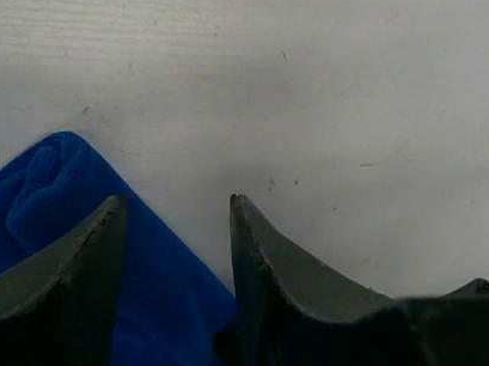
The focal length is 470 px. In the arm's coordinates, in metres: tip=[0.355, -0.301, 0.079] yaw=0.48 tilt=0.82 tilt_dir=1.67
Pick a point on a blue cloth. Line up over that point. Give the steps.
Blue cloth: pixel (175, 304)
Going straight down, the gripper lands at: (129, 167)
Offset right in the picture ≈ 0.017 m
Offset up in the picture ≈ -0.060 m
Picture right, in the arm's axes = (cos(yaw), sin(yaw)) = (cos(0.48), sin(0.48)) = (0.887, 0.462)
Picture up, in the arm's axes = (-sin(yaw), cos(yaw)) = (-0.462, 0.887)
Move = offset right × picture right + offset up × picture up = 0.017 × (0.887, 0.462) + (-0.060) × (-0.462, 0.887) = (0.043, -0.045) m
New position = tip + move = (0.355, -0.301) + (0.043, -0.045) = (0.398, -0.346) m
Distance to move = √(0.043² + (-0.045)²) = 0.062 m
Already lined up (within 0.02 m)? 0.062 ≥ 0.02, so no
